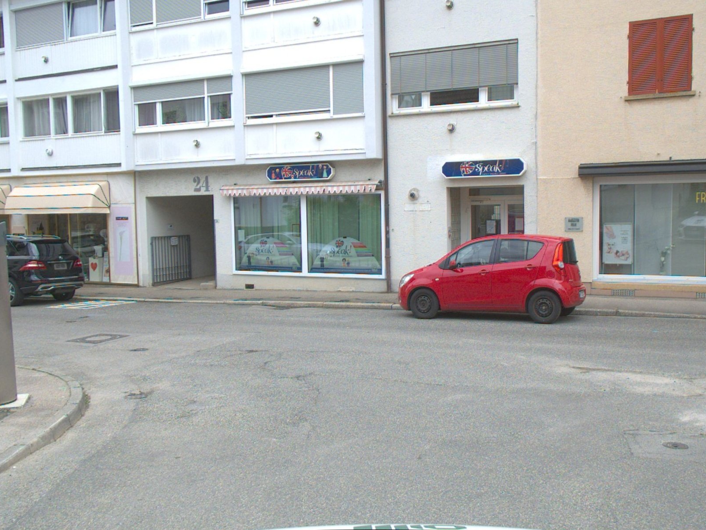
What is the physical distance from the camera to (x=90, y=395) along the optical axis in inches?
334

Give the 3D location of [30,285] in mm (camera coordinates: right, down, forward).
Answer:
(-8370, 505, 18741)

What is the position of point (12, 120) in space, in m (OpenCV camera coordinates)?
(-10.97, -4.44, 23.27)

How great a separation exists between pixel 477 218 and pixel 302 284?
205 inches

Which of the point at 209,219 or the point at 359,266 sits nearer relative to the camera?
the point at 359,266

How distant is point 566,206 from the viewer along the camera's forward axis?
52.7 feet

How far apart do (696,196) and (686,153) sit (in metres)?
0.96

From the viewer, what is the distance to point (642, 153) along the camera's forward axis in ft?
50.2

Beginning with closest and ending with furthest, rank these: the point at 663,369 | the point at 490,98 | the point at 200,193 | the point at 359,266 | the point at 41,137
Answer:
the point at 663,369 < the point at 490,98 < the point at 359,266 < the point at 200,193 < the point at 41,137

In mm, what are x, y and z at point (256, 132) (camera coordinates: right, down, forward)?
(-2617, -3403, 19300)

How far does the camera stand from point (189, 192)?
20.9m

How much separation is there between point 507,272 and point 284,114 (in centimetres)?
828

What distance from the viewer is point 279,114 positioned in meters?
18.9

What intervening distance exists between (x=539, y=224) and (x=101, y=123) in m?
13.9

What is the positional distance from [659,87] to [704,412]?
10199 millimetres

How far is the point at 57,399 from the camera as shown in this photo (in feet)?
25.8

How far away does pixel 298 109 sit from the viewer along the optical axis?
734 inches

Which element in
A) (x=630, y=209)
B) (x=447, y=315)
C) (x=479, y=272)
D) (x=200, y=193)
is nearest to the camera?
(x=479, y=272)

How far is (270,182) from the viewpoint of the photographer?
64.5 ft

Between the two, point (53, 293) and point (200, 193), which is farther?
point (200, 193)

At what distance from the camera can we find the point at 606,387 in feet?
25.4

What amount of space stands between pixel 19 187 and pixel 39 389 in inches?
696

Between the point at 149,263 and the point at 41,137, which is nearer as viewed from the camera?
the point at 149,263
